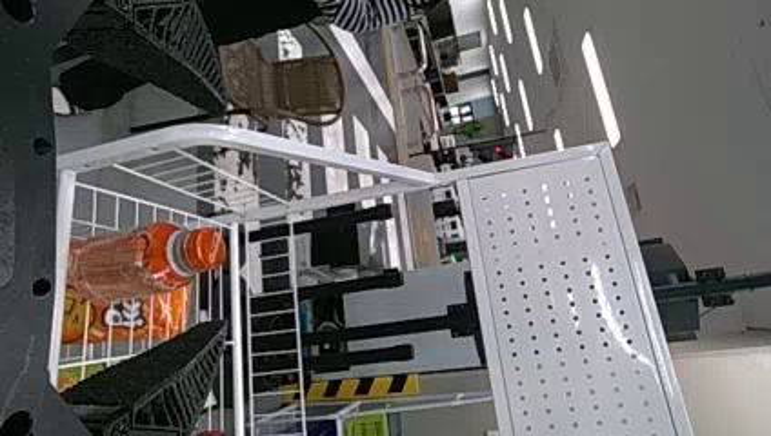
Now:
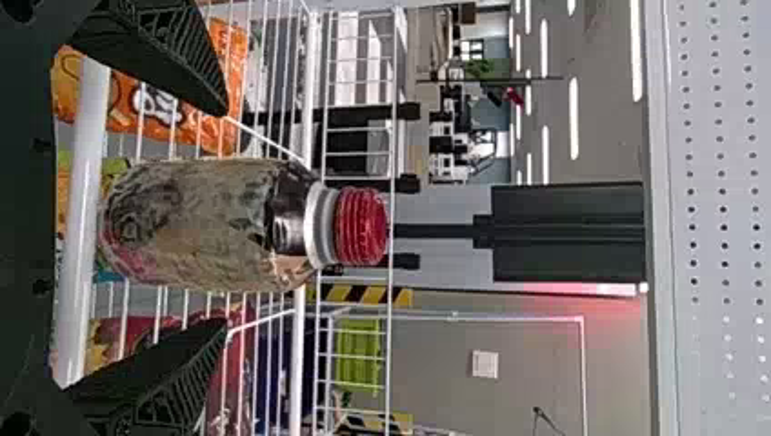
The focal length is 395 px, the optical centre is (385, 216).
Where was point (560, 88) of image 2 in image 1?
[546, 139]
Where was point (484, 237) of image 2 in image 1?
[460, 325]
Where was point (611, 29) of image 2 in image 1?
[578, 84]
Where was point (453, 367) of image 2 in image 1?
out of view
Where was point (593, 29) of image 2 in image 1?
[563, 85]
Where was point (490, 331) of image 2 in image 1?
hidden
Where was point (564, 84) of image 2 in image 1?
[549, 136]
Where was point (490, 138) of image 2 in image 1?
hidden
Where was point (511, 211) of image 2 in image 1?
hidden
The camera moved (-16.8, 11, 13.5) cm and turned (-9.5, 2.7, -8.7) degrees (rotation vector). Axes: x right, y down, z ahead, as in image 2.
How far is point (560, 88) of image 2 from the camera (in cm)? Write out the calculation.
Same point in image 1: (546, 139)
Lens distortion: small
With the camera's turn undone = (546, 139) rotated by (9.5, -2.7, 8.7) degrees = (546, 96)
Parallax in x = 546 − 560 = -14 px
Pixels from centre = 546 − 385 = 161 px
Depth = (focal length × move right − pixels from centre × move ahead) / parallax = (395 × (-16.8) − 161 × 13.5) / (-14) = (-6636 − 2173.5) / (-14) = -8809.5 / (-14) = 629.2 cm
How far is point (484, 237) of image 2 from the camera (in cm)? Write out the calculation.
Same point in image 1: (460, 325)
Lens distortion: small
With the camera's turn undone = (460, 325) rotated by (9.5, -2.7, 8.7) degrees = (427, 265)
Parallax in x = 427 − 484 = -57 px
Pixels from centre = 427 − 385 = 42 px
Depth = (focal length × move right − pixels from centre × move ahead) / parallax = (395 × (-16.8) − 42 × 13.5) / (-57) = (-6636 − 567) / (-57) = -7203 / (-57) = 126.4 cm
